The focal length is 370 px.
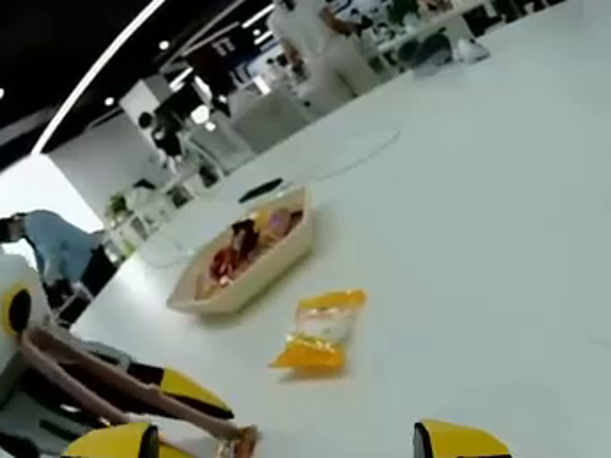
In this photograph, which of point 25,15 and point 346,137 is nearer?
point 346,137

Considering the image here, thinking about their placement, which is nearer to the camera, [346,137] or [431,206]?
[431,206]

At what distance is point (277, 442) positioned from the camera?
19.1cm

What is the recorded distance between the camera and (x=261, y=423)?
0.212 metres

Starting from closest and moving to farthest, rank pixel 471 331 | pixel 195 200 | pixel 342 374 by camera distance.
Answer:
pixel 471 331, pixel 342 374, pixel 195 200

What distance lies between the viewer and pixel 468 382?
0.513 feet

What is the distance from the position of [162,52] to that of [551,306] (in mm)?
6015

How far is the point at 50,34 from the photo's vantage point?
9.338 ft

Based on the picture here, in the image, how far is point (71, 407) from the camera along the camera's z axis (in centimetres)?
15.9

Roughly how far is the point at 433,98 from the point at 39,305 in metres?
0.638

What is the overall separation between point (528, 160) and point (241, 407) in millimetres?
301

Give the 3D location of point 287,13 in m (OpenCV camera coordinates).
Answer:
(-0.095, -1.373, 2.096)

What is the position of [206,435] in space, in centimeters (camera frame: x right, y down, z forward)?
(-6.9, 14.5, 22.8)

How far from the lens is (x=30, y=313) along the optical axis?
0.152 m

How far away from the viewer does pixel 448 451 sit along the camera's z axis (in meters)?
0.078

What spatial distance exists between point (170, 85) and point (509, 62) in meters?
5.596

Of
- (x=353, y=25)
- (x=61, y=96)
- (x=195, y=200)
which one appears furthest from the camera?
(x=61, y=96)

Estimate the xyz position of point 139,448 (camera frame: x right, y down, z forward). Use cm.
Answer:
(-4.4, 5.9, 8.1)

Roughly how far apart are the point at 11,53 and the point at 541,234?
167.94 inches

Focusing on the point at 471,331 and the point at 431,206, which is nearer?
the point at 471,331

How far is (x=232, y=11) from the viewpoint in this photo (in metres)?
4.901

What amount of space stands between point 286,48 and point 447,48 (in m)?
1.810

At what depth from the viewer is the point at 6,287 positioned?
0.447 ft
